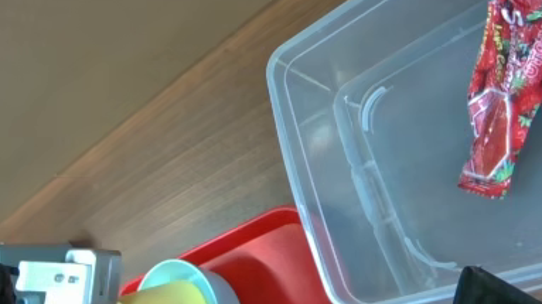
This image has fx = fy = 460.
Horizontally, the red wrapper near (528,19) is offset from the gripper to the right.
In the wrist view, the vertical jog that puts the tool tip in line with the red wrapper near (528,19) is 0.9 centimetres up.
